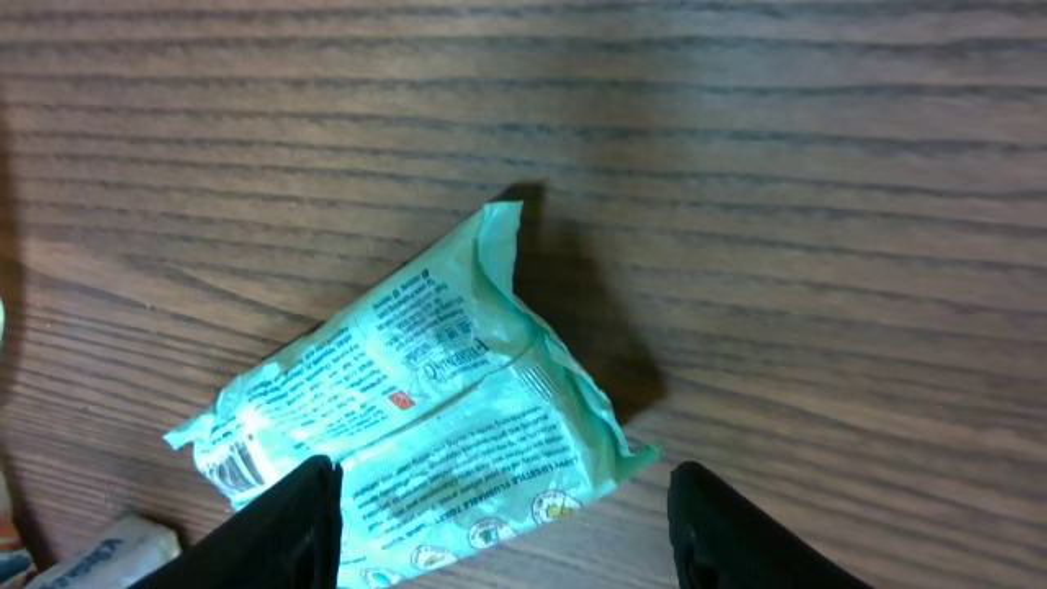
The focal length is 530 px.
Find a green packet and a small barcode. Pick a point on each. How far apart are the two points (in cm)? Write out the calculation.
Green packet: pixel (434, 390), depth ≈ 12.4 cm
Small barcode: pixel (234, 473), depth ≈ 14.2 cm
Difference across the image ≈ 6.2 cm
Depth difference = 14.2 - 12.4 = 1.8 cm
Straight-line distance = √(difference across the image² + depth difference²) = √(6.2² + 1.8²) = 6.5 cm
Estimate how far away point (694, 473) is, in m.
0.09
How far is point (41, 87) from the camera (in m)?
0.14
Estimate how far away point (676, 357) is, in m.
0.14
